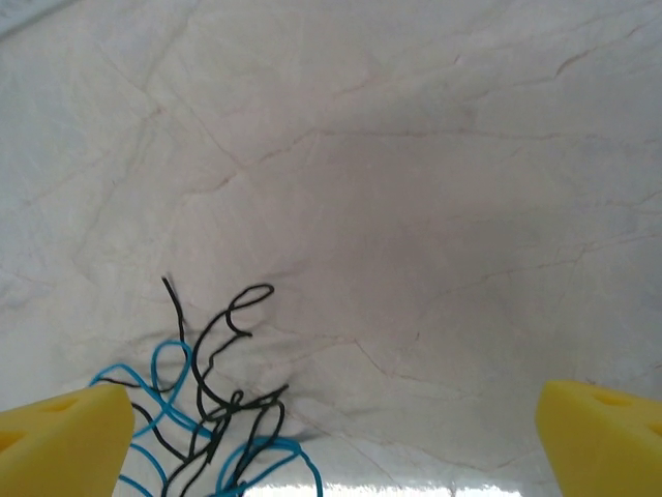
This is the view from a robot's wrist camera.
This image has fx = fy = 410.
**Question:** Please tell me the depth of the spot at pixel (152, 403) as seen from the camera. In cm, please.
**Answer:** 18.3 centimeters

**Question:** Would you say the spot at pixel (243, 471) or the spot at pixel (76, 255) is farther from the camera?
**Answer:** The spot at pixel (76, 255)

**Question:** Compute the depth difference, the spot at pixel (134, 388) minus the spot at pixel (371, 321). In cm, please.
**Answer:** 3.4 centimeters

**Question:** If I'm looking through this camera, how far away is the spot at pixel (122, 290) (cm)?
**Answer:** 19.4 centimeters

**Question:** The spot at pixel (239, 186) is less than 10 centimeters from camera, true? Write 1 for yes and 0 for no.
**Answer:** 0

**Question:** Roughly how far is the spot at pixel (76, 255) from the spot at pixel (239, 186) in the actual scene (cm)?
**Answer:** 9.9 centimeters

